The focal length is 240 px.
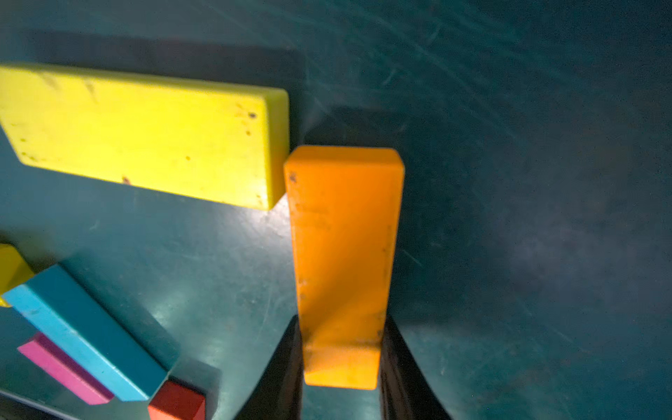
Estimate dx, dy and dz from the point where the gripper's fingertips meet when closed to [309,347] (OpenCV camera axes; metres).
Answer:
(-0.010, -0.001, -0.009)

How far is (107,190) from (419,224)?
0.12 m

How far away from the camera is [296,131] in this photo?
68mm

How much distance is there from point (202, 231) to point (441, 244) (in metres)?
0.09

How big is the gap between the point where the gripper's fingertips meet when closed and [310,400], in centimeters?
6.5

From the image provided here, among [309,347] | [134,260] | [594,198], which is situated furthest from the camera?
[134,260]

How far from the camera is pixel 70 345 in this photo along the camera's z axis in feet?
0.43

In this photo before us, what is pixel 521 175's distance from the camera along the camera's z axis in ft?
0.21

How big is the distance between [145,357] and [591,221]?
0.22 metres

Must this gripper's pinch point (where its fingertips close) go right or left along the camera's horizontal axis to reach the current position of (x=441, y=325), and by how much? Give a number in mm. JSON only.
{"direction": "right", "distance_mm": 40}

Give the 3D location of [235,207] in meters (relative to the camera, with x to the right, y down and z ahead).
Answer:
(-0.036, 0.002, 0.085)

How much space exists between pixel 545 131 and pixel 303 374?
10.6 centimetres

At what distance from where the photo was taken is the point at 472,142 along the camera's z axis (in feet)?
0.20

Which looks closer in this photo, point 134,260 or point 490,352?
point 490,352

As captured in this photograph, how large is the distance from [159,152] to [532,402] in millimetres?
159

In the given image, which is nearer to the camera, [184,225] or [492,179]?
[492,179]

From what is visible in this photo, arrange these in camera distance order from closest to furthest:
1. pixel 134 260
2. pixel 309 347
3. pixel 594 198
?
pixel 594 198 → pixel 309 347 → pixel 134 260

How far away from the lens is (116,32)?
0.218 ft

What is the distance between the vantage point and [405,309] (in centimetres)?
9.0

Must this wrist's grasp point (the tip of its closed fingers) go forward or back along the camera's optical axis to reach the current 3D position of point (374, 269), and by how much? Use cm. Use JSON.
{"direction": "back", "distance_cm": 2.5}

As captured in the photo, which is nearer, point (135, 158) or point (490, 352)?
point (135, 158)

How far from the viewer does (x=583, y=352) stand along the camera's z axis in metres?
0.08

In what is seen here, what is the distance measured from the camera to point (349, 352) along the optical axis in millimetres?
87

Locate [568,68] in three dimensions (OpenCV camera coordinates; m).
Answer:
(0.051, -0.027, 0.052)

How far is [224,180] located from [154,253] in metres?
0.07

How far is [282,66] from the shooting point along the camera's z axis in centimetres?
6.2

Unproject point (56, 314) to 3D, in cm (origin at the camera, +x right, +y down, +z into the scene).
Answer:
(-14.1, 5.4, 11.9)
